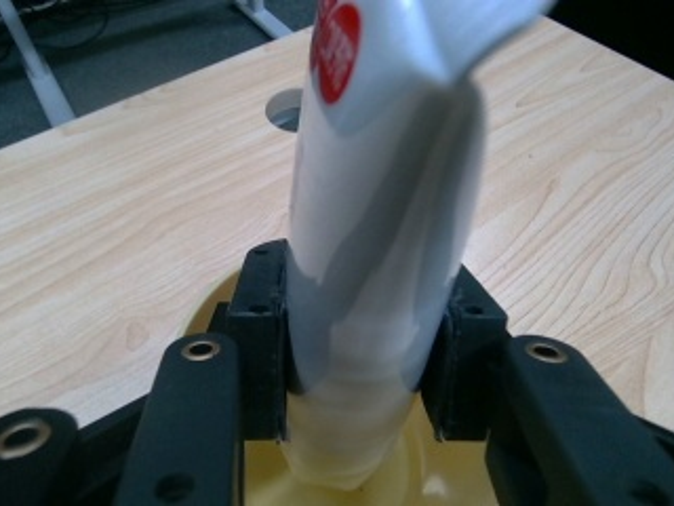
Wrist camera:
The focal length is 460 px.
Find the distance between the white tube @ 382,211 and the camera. 59 millimetres
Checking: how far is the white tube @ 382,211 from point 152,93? 322 millimetres
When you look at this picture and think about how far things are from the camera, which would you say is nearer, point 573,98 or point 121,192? point 121,192
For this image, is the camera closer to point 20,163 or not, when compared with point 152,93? yes
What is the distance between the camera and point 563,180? 299 millimetres
